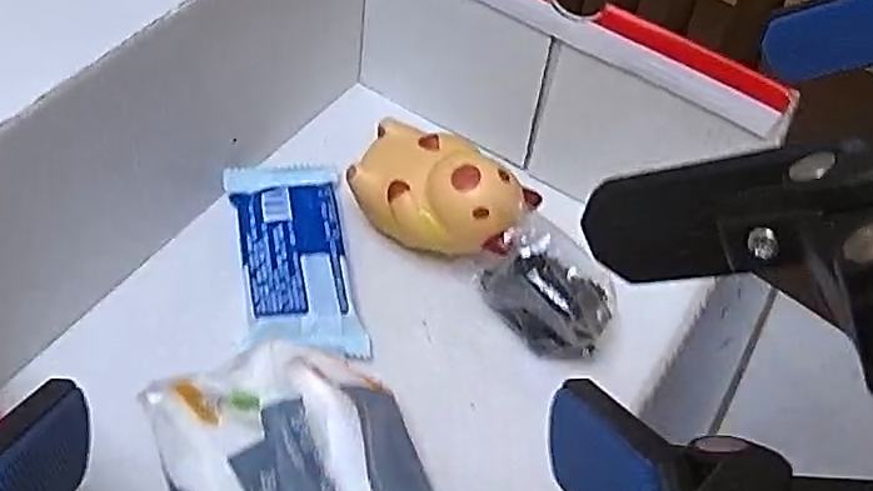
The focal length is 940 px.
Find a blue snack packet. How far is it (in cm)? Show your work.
Position in the image: (284, 210)
Endpoints: (243, 272), (347, 255)
Apparent span = sqrt((347 - 243)**2 + (272 - 255)**2) = 105 px
Real span ~ 4.3 cm
Distance = focal length * real span / apparent span = 940 * 4.3 / 105 = 38.5 cm
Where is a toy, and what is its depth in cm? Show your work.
Position in the image: (430, 193)
Endpoints: (399, 241), (473, 145)
Apparent span = sqrt((473 - 399)**2 + (241 - 145)**2) = 121 px
Real span ~ 5.0 cm
Distance = focal length * real span / apparent span = 940 * 5.0 / 121 = 38.8 cm
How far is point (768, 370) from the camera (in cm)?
36.7
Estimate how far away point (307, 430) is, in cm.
28.3
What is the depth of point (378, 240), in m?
0.41
